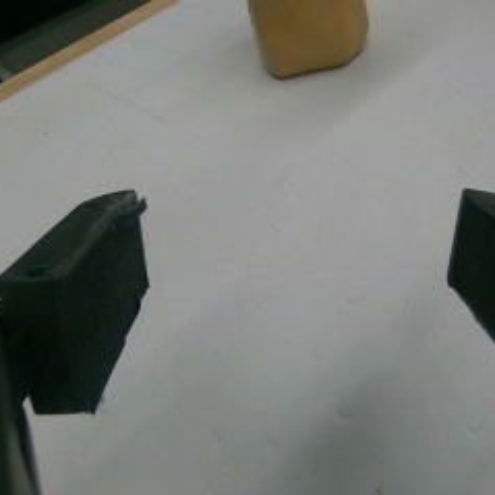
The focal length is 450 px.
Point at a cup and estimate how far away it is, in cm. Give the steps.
Pixel: (307, 36)
Endpoints: (255, 39), (365, 39)
Size in the image = 365 - 255 = 110 px
True size ≈ 8.0 cm
Distance = focal length * true size / size in the image = 450 * 8.0 / 110 = 32.7 cm
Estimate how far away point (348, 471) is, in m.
0.16
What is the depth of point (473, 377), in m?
0.18
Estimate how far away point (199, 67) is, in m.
0.38
